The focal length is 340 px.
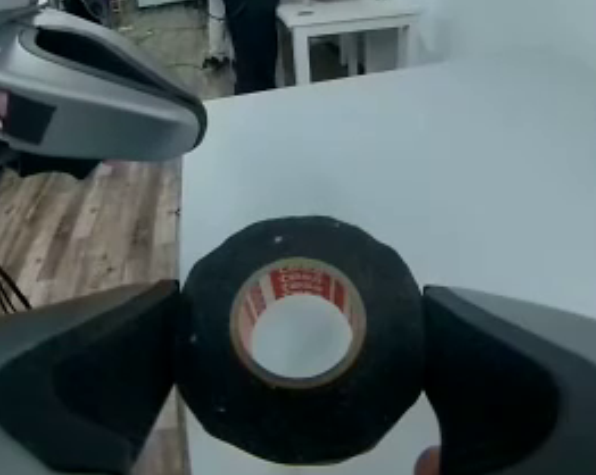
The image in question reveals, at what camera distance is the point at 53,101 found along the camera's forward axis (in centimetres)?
10.1

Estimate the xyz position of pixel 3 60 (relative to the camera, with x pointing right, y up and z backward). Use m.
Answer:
(-0.112, 0.057, -0.094)

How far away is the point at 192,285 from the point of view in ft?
0.369

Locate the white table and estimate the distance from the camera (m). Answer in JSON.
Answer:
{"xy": [531, 167], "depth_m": 0.427}

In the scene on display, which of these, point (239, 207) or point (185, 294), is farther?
point (239, 207)

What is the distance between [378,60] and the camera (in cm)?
167.1

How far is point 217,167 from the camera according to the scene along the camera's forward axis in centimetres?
48.6

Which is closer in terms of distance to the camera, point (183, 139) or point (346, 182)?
point (183, 139)

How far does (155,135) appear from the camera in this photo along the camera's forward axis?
132 mm

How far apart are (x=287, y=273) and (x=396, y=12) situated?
4.560ft

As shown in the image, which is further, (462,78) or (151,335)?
(462,78)

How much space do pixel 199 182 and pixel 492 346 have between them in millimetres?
437

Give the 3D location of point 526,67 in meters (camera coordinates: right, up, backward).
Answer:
(0.568, 0.380, -0.673)

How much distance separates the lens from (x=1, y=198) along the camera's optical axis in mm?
1620

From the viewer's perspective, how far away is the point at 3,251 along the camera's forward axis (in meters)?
1.363

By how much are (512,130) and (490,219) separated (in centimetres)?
22.9

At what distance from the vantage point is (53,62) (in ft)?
0.353

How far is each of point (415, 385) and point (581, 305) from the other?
0.302m
